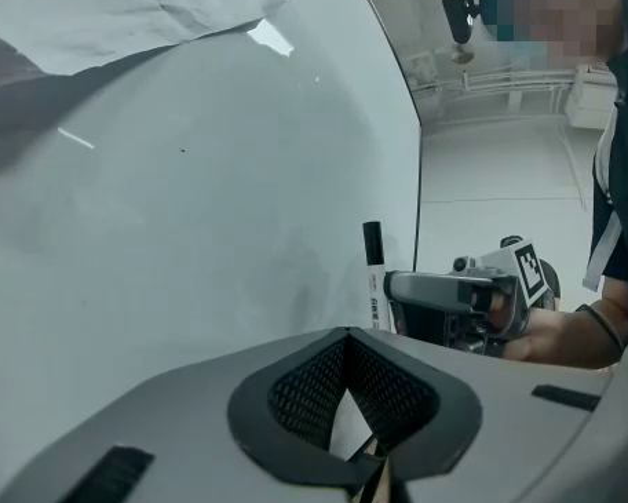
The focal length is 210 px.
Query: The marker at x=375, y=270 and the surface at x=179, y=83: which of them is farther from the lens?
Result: I'd go with the marker at x=375, y=270.
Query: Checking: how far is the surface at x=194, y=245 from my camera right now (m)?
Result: That's 0.113 m.
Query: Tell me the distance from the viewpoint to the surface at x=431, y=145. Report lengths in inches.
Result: The depth is 74.7 in.
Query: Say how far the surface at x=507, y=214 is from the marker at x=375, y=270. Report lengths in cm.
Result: Estimated: 203.1 cm.
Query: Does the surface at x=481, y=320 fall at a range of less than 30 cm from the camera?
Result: Yes
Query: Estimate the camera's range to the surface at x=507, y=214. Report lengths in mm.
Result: I'd estimate 1342 mm.
